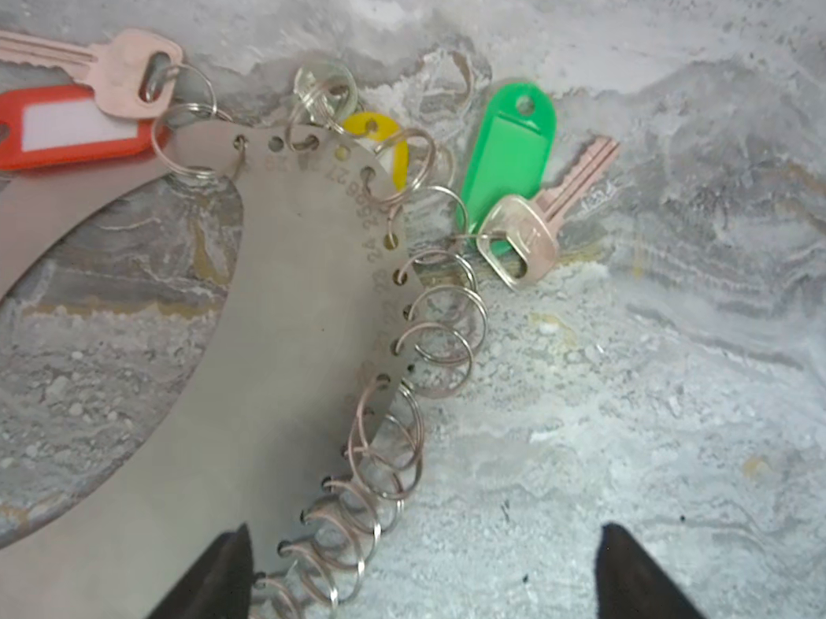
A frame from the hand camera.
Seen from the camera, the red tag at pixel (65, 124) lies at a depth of 6 inches.
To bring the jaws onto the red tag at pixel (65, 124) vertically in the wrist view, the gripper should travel 2 inches up.
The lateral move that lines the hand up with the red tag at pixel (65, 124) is 4 inches to the left.
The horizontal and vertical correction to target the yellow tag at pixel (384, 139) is 0 inches to the left and 2 inches up.
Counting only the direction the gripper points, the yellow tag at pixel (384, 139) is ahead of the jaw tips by 4 inches.
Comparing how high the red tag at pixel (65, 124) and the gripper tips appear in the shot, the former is higher.
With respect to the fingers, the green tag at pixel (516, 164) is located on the right.
